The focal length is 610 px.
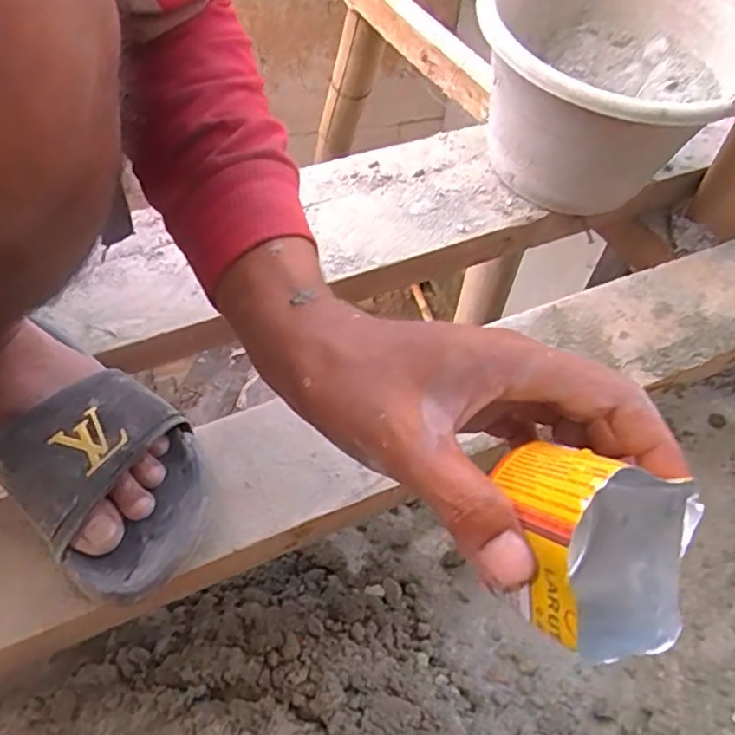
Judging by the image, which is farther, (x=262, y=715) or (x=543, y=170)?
(x=543, y=170)

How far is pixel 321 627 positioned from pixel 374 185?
0.40 m

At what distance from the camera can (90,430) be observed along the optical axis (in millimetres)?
400

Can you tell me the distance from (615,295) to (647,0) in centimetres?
27.4

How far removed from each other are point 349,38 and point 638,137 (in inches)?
34.70

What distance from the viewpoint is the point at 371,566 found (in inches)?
22.12

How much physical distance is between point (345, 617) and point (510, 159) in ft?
1.41

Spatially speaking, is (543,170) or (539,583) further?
(543,170)

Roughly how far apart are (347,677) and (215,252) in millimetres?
334

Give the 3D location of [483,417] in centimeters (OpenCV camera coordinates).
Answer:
(5.3, 2.3, 28.6)

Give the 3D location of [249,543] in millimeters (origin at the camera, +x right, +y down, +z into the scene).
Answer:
(-78, 115, 413)

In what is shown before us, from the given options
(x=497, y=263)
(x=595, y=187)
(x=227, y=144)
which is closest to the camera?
(x=227, y=144)

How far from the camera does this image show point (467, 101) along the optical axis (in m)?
0.82

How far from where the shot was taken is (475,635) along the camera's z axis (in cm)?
52.0

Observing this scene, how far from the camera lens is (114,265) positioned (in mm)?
542

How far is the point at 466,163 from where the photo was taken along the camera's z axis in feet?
2.04

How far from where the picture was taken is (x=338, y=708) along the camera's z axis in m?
0.45

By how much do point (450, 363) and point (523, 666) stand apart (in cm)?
36.9

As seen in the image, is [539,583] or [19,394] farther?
[19,394]

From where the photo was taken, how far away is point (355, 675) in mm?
467

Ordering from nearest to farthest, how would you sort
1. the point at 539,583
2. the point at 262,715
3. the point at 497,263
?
the point at 539,583 → the point at 262,715 → the point at 497,263

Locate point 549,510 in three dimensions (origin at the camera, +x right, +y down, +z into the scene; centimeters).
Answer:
(6.0, 4.7, 20.7)

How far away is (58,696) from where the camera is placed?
485mm
